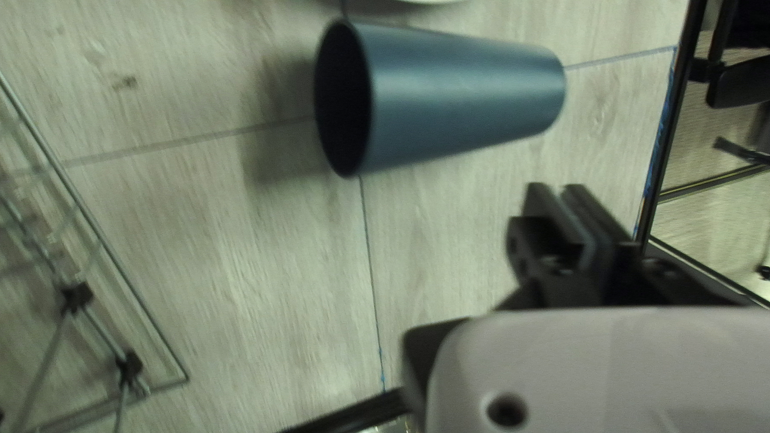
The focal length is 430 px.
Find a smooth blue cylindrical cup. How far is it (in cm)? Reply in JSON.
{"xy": [429, 95], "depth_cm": 22.2}
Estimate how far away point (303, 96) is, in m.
0.282
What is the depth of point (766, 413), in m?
0.063
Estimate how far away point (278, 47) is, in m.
0.263
